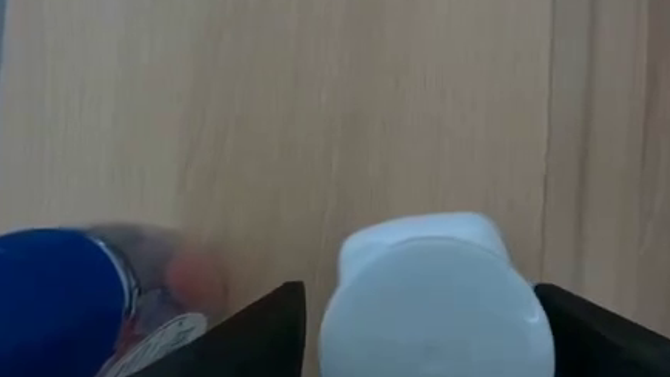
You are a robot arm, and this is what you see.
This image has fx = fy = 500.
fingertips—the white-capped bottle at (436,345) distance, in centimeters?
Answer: 3.1 centimeters
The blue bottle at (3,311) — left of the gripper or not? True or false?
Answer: true
